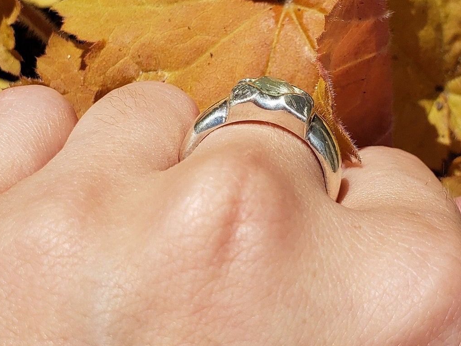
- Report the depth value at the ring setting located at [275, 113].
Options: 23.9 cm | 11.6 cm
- 11.6 cm
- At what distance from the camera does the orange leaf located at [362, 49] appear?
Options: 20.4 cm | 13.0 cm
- 13.0 cm
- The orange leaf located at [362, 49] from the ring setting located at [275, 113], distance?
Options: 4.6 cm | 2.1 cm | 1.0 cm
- 2.1 cm
